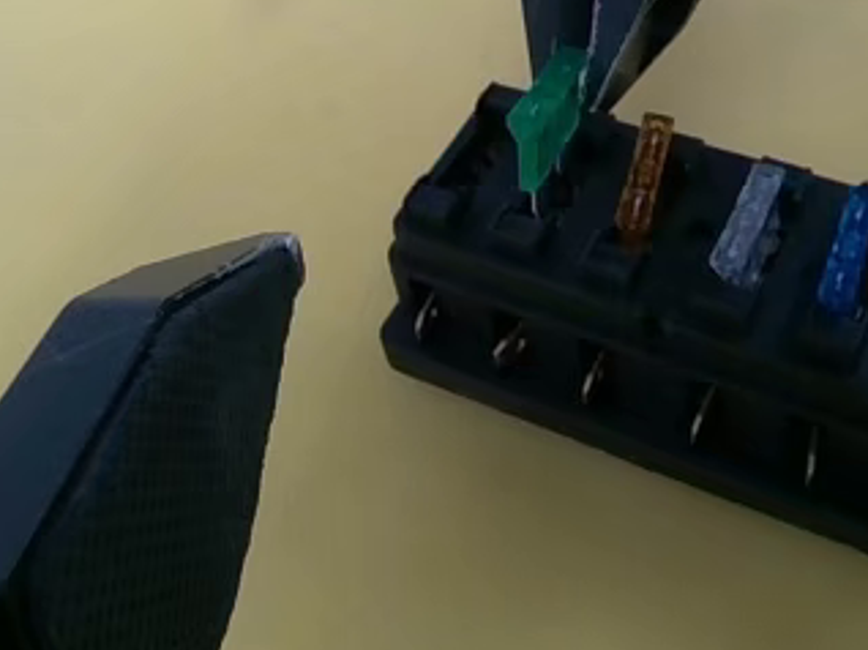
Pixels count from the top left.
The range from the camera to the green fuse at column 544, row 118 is 14.6 centimetres.
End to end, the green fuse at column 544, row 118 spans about 1.8 centimetres.
